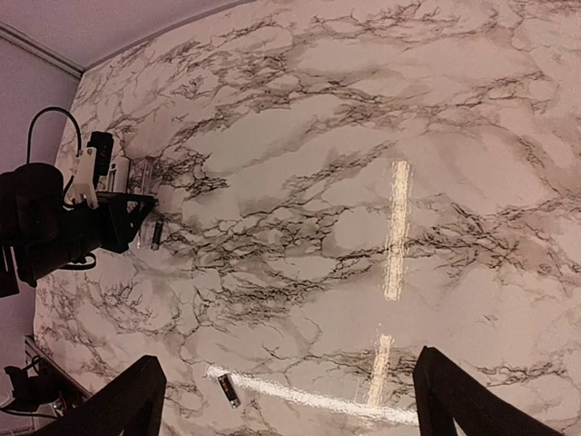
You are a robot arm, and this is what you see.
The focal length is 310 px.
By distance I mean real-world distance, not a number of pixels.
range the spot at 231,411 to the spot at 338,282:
20.8 cm
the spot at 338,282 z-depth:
30.5 cm
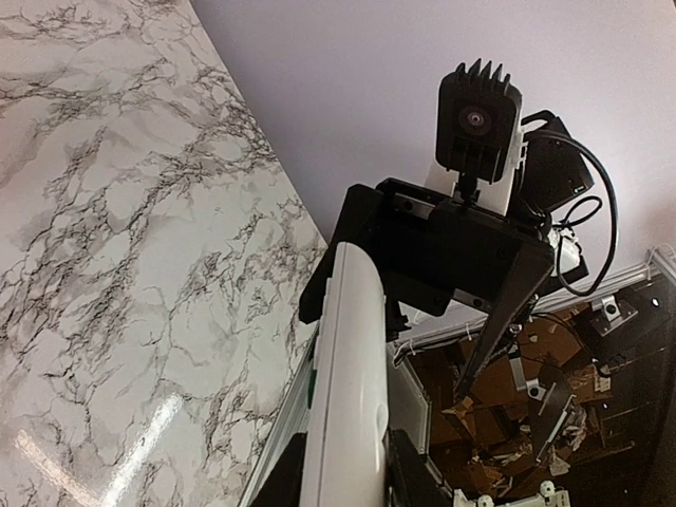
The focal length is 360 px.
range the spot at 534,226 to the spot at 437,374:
213.9 cm
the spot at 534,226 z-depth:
24.1 cm
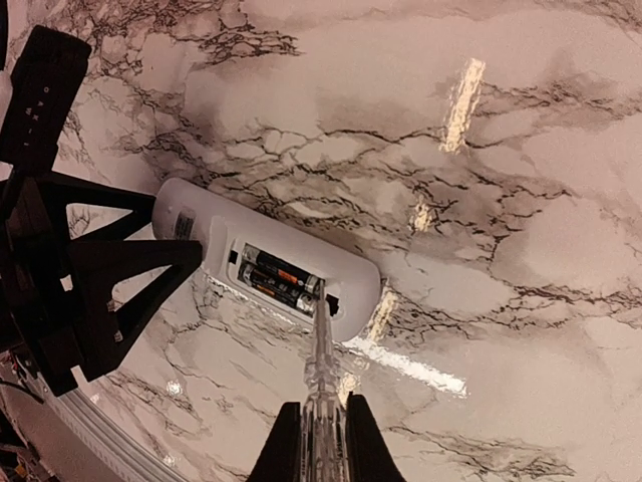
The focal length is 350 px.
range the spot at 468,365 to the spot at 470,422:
4.0 cm
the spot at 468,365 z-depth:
16.1 cm
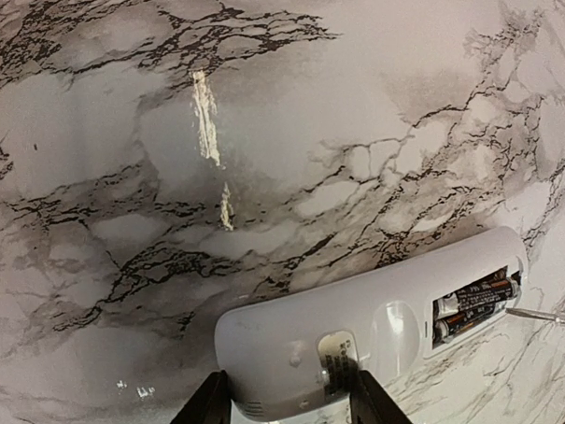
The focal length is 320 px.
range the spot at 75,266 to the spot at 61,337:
2.7 cm
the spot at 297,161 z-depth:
10.3 cm
